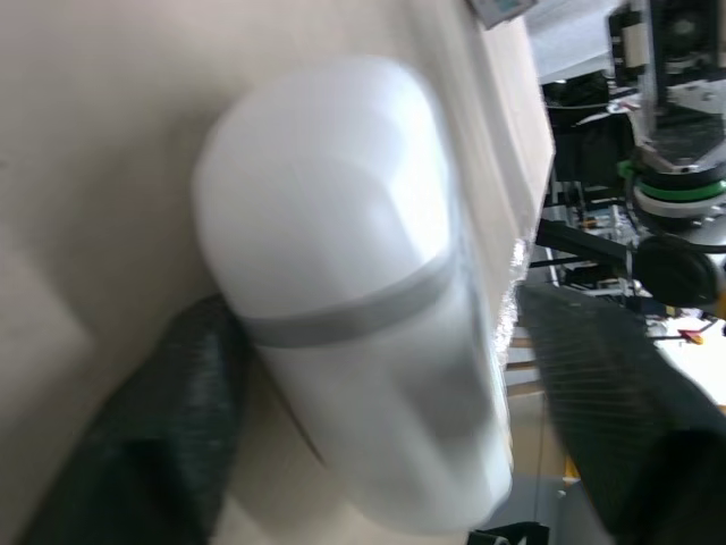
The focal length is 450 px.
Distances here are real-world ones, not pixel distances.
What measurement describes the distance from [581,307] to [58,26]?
101mm

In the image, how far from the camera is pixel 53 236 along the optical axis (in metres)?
0.07

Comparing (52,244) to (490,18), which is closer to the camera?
(52,244)

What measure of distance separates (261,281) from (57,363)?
3.4 cm

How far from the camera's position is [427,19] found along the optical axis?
0.23m

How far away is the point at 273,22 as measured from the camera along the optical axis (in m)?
0.12

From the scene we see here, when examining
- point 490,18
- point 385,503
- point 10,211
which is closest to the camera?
point 10,211

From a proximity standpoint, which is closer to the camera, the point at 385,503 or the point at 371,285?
the point at 371,285

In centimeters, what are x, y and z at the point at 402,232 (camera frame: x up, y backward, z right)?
(0.6, -6.8, 0.6)

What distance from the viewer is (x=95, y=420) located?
63mm

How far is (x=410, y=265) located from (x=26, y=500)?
0.216 ft

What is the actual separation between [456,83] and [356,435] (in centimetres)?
23.1

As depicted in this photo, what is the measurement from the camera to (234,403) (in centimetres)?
7.4

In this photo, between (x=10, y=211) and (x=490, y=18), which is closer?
(x=10, y=211)

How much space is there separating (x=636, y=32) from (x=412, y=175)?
0.683ft

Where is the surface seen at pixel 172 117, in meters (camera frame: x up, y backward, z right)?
(0.031, -0.089, -0.039)

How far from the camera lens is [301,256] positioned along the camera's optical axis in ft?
0.22

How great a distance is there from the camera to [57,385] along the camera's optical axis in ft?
0.22

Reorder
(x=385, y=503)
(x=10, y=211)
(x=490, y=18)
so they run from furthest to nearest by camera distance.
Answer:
1. (x=490, y=18)
2. (x=385, y=503)
3. (x=10, y=211)

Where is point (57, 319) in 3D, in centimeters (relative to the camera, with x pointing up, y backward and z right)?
(-0.7, -6.8, -4.7)

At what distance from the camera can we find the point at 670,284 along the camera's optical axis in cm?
33.3

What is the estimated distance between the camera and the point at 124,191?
78 mm
